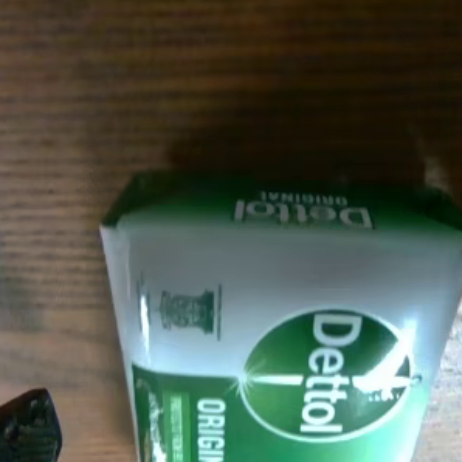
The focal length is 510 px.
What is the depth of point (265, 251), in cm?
7.2
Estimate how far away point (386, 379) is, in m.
0.081
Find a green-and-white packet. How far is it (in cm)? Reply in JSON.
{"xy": [289, 284], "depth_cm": 7.3}
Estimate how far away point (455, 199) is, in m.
0.099
